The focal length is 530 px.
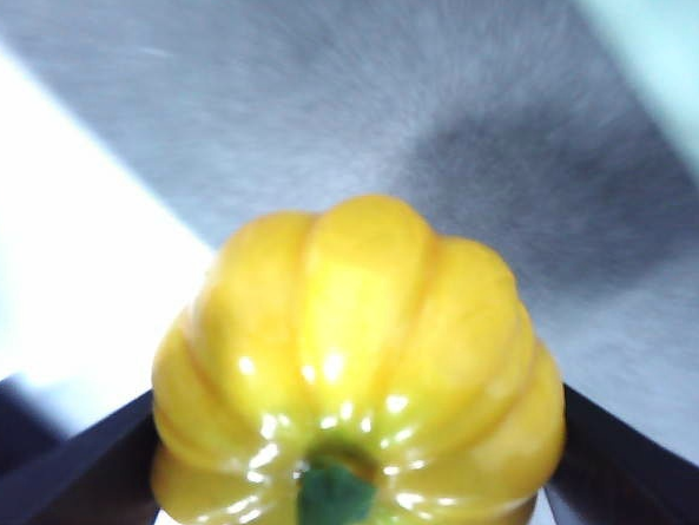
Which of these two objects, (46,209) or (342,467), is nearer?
(342,467)

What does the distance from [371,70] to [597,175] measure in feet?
0.266

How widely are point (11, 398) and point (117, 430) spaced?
0.207 metres

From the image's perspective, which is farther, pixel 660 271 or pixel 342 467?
pixel 660 271

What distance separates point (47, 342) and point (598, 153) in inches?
9.38

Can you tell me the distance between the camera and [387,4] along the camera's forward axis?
16.3 centimetres

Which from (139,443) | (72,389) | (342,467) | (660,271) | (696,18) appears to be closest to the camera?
(342,467)

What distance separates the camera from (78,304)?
0.758 feet

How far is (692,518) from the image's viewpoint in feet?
0.219

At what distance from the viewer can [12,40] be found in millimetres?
188

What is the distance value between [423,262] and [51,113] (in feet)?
0.576

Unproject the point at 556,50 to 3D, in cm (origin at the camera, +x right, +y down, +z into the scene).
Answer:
(6.2, -6.4, 16.0)

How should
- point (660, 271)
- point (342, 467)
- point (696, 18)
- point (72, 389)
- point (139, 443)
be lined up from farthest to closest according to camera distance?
1. point (72, 389)
2. point (660, 271)
3. point (696, 18)
4. point (139, 443)
5. point (342, 467)

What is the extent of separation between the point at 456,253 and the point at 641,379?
0.153 m

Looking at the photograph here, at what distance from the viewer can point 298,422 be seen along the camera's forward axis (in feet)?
0.246

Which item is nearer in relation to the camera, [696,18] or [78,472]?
[78,472]

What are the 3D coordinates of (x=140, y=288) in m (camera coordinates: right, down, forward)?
(-0.087, 0.011, 0.222)

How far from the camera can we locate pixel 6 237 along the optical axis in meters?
0.223

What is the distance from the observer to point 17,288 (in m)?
0.233

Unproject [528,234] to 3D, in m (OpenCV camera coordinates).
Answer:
(0.063, -0.010, 0.186)

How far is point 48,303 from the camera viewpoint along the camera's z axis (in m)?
0.233

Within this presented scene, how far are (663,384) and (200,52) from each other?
0.205m

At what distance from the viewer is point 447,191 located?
184mm
